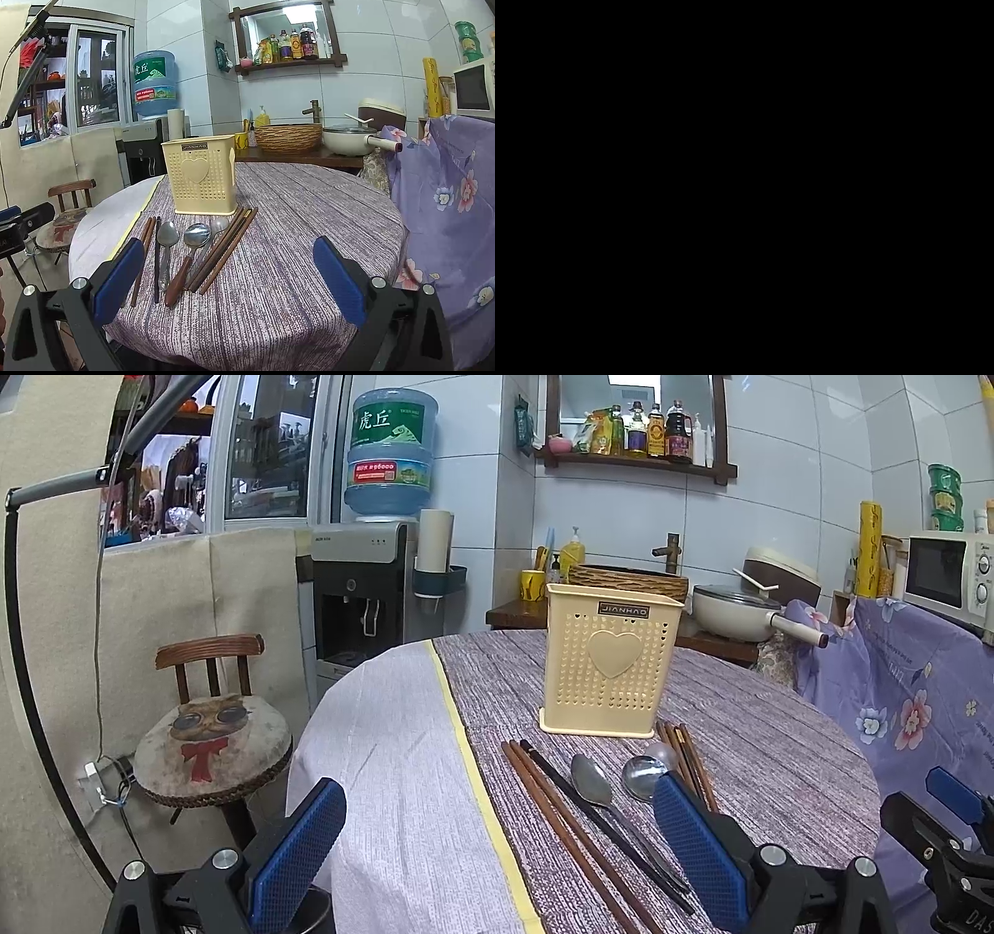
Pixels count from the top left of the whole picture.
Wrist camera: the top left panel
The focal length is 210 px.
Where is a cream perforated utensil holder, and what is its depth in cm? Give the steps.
Position in the image: (201, 174)
Edges: (169, 179), (234, 174)
Span in pixels = sqrt((234 - 169)^2 + (179 - 174)^2) = 65 px
Actual span: about 13.4 cm
Depth = focal length * actual span / span in pixels = 210 * 13.4 / 65 = 43.3 cm
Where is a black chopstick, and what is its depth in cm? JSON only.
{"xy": [156, 258], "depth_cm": 28.5}
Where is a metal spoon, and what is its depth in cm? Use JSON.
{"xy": [167, 235], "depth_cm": 32.9}
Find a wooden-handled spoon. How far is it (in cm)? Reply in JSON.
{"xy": [196, 235], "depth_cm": 31.7}
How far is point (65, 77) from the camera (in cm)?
79.5
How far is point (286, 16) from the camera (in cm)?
109.9
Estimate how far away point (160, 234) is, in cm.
33.1
